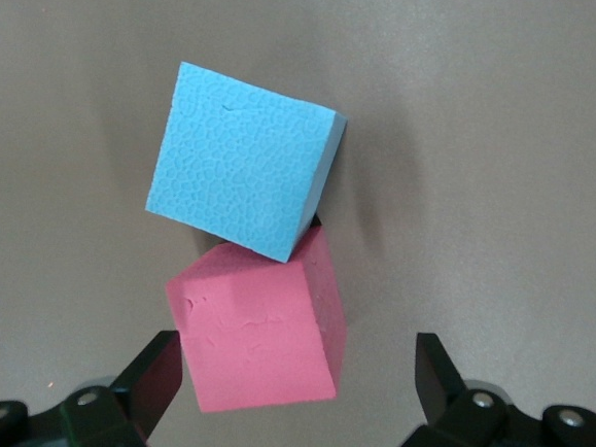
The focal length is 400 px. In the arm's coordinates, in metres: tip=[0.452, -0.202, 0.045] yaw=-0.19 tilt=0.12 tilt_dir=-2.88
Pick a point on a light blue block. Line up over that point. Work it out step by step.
Light blue block: at (242, 175)
Going straight down, the gripper lands at: (298, 355)
Offset right in the picture: about -0.017 m
Offset up in the picture: about 0.075 m
Picture right, in the arm's axes = (cos(yaw), sin(yaw)) = (cos(-0.19), sin(-0.19)) = (0.982, -0.189)
Picture up, in the arm's axes = (-sin(yaw), cos(yaw)) = (0.189, 0.982)
Move = offset right * picture right + offset up * picture up = -0.017 * (0.982, -0.189) + 0.075 * (0.189, 0.982) = (-0.003, 0.077) m
New position = tip + move = (0.452, -0.202) + (-0.003, 0.077) = (0.449, -0.125) m
Distance to move = sqrt((-0.003)^2 + 0.077^2) = 0.077 m
Lined up already (within 0.02 m)? 0.077 >= 0.02, so no
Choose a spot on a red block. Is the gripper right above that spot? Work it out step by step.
Red block: at (261, 334)
Going straight down, the gripper lands at: (298, 355)
Offset right in the picture: about -0.013 m
Offset up in the picture: about 0.012 m
Picture right, in the arm's axes = (cos(yaw), sin(yaw)) = (cos(-0.19), sin(-0.19)) = (0.982, -0.189)
Picture up, in the arm's axes = (-sin(yaw), cos(yaw)) = (0.189, 0.982)
Move = offset right * picture right + offset up * picture up = -0.013 * (0.982, -0.189) + 0.012 * (0.189, 0.982) = (-0.010, 0.014) m
New position = tip + move = (0.452, -0.202) + (-0.010, 0.014) = (0.442, -0.188) m
Distance to move = sqrt((-0.010)^2 + 0.014^2) = 0.017 m
Lined up (within 0.02 m)? 0.017 < 0.02, so yes
